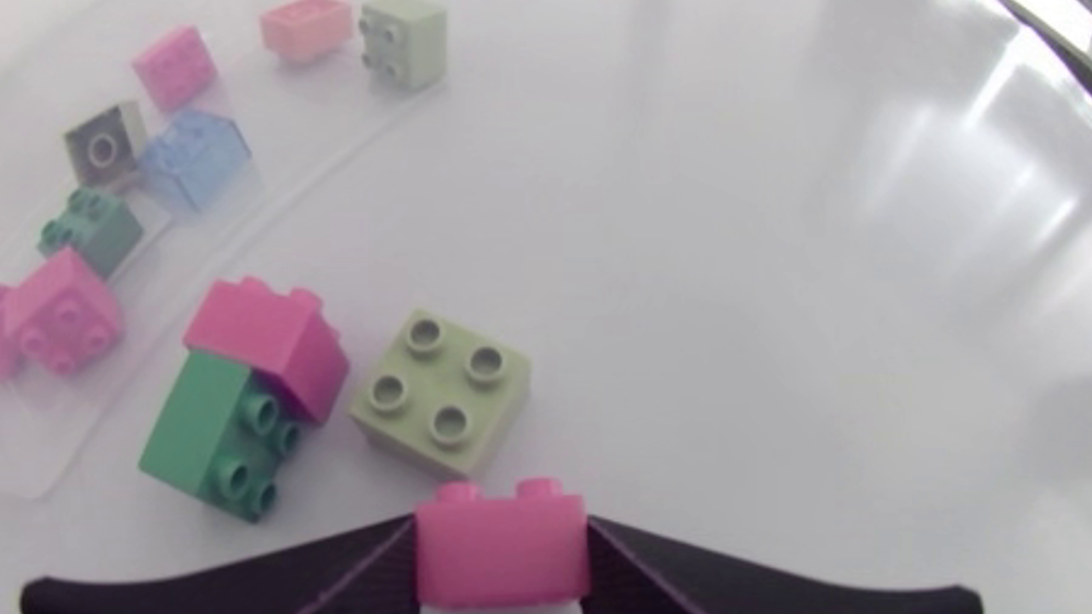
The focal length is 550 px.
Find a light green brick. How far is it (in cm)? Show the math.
Position in the image: (445, 391)
Opposite edges: (381, 361), (507, 428)
Apparent size = √((507 - 381)² + (428 - 361)²) = 143 px
Physical size ≈ 3.3 cm
Depth = focal length × physical size / apparent size = 550 × 3.3 / 143 = 12.7 cm
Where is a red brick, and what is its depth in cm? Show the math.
Position in the image: (501, 544)
Opposite edges: (499, 499), (503, 609)
Apparent size = √((503 - 499)² + (609 - 499)²) = 110 px
Physical size ≈ 2.0 cm
Depth = focal length × physical size / apparent size = 550 × 2.0 / 110 = 10.0 cm
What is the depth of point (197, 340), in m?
0.117
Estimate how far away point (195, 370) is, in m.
0.114
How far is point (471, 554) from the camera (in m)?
0.094
